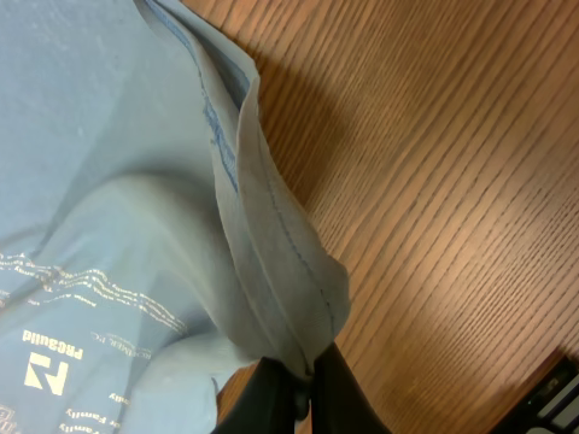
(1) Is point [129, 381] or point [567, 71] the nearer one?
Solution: point [567, 71]
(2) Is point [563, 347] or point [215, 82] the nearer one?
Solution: point [215, 82]
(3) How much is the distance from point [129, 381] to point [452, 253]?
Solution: 308 millimeters
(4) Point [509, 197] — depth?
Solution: 267 millimeters
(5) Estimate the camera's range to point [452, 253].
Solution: 286 millimeters
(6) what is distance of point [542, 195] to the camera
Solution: 264 millimeters
